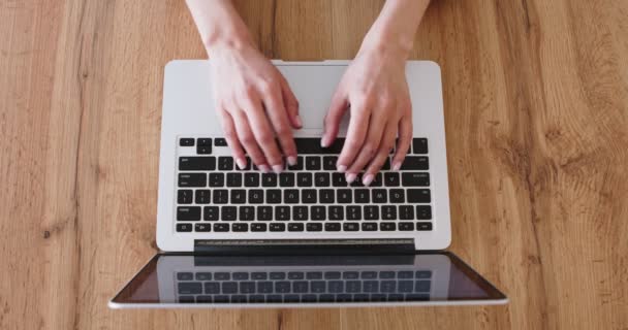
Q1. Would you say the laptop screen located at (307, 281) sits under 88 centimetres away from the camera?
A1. Yep.

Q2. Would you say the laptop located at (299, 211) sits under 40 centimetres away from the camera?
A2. Nope.

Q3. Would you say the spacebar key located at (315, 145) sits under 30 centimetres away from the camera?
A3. Nope.

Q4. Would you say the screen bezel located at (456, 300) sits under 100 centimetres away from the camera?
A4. Yep.

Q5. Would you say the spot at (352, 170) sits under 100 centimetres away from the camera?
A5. Yep.

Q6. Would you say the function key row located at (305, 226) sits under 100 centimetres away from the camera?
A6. Yep.

